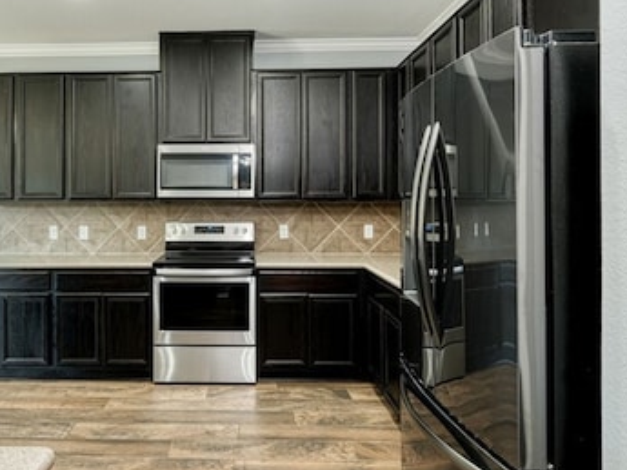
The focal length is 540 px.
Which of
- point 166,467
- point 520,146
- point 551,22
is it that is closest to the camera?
point 520,146

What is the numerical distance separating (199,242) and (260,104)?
119cm

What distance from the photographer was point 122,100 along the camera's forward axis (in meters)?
3.94

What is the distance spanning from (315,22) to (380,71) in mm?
616

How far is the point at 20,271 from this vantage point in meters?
3.66

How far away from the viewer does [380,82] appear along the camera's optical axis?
4.12 m

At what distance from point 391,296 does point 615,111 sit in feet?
7.41

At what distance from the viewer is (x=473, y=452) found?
1.61 meters

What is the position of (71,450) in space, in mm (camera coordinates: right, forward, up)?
(-1266, 2752, -1125)

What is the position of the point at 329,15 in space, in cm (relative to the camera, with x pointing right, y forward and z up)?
(10, 375, 154)

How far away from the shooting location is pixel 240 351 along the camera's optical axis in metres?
3.86

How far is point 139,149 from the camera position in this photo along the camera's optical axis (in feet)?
13.1

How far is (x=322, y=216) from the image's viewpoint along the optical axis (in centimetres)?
452

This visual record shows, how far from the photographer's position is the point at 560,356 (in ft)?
4.67

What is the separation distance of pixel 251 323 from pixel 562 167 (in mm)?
2800

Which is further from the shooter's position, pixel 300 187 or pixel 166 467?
pixel 300 187

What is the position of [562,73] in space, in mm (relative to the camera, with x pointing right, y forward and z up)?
(582, 1379, 392)

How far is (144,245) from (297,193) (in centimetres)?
135

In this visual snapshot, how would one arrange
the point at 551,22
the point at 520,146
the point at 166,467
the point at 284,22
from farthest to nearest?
the point at 284,22 > the point at 166,467 > the point at 551,22 > the point at 520,146

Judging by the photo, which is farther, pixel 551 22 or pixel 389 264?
pixel 389 264

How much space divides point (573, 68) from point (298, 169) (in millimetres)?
2845

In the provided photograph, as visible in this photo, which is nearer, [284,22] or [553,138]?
[553,138]

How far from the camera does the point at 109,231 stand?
4317 mm
